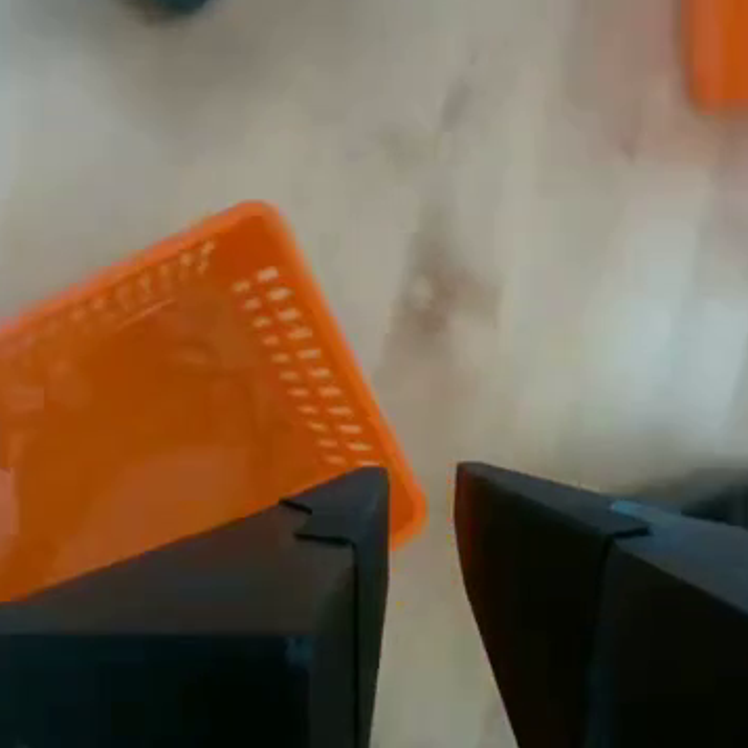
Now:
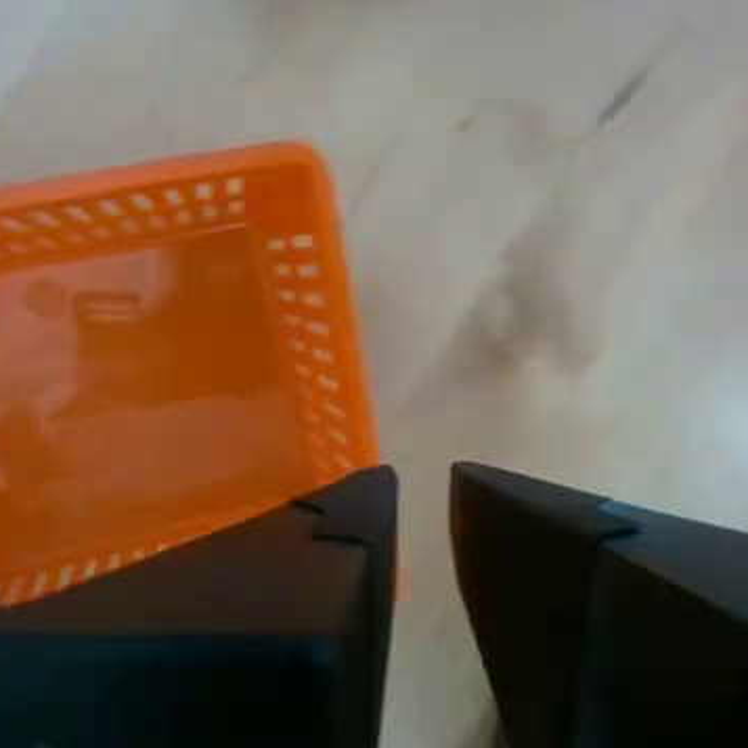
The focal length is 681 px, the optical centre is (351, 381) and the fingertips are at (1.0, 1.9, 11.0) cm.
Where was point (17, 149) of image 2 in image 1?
[15, 278]
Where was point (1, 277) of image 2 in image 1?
[22, 384]
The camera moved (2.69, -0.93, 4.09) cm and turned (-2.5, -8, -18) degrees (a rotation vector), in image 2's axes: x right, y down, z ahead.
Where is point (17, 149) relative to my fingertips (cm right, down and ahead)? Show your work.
Same point in image 1: (15, 278)
Lens distortion: small
With the camera's turn undone = (15, 278) rotated by (2.5, 8, 18) degrees = (172, 173)
Parallax in x = 172 - 17 = 155 px
Pixels from centre = 172 - 351 = -179 px
Depth = (focal length × move right - pixels from centre × move ahead) / parallax = (681 × 2.69 - (-179) × 4.09) / 155 = (1831.89 - (-732.11)) / 155 = 2564 / 155 = 16.5 cm
Right of the camera = (x - centre x) × depth / focal length = (17 - 351) × 16.5 / 681 = -8.1 cm
Down from the camera = (y - centre y) × depth / focal length = (149 - 381) × 16.5 / 681 = -5.6 cm
From the fingertips = (right, down, depth) - fingertips = (-8.1, -5.6, 16.5) - (1.0, 1.9, 11.0) = (-9.1, -7.5, 5.5) cm
Is that point where the fingertips would close? no
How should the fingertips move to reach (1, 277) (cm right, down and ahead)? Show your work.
Same point in image 1: (22, 384)
Lens distortion: small
With the camera's turn undone = (22, 384) rotated by (2.5, 8, 18) degrees = (149, 273)
Parallax in x = 149 - 1 = 148 px
Pixels from centre = 149 - 351 = -202 px
Depth = (focal length × move right - pixels from centre × move ahead) / parallax = (681 × 2.69 - (-202) × 4.09) / 148 = (1831.89 - (-826.18)) / 148 = 2658.07 / 148 = 18.0 cm
Right of the camera ≈ -9.4 cm
Down from the camera ≈ -2.8 cm
From the fingertips = (right, down, depth) - fingertips = (-9.4, -2.8, 18.0) - (1.0, 1.9, 11.0) = (-10.4, -4.7, 7.0) cm
Is that point where the fingertips would close? no
